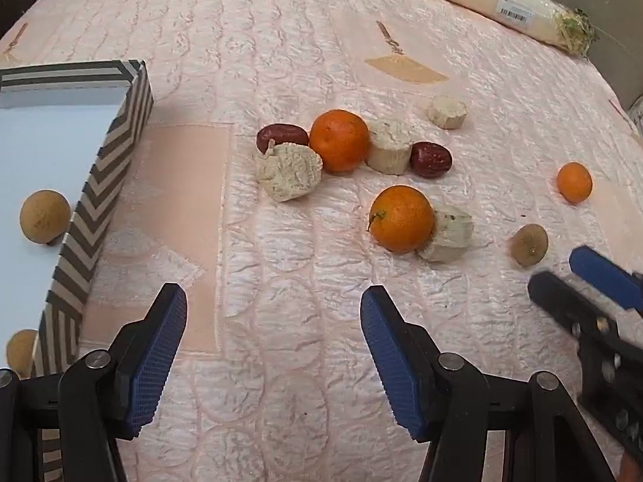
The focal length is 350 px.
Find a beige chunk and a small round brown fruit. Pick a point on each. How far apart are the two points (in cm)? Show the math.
Beige chunk: pixel (287, 171), depth: about 17.5 cm
Small round brown fruit: pixel (528, 243), depth: about 16.4 cm
Gap in the image plane: about 14.6 cm
Depth gap = 17.5 - 16.4 = 1.1 cm
Distance = sqrt(gap in the image plane^2 + depth gap^2) = sqrt(14.6^2 + 1.1^2) = 14.6 cm
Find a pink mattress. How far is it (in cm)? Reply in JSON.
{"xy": [275, 463], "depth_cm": 11.7}
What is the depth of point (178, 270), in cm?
16.0
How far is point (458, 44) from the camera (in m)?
0.308
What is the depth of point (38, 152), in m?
0.190
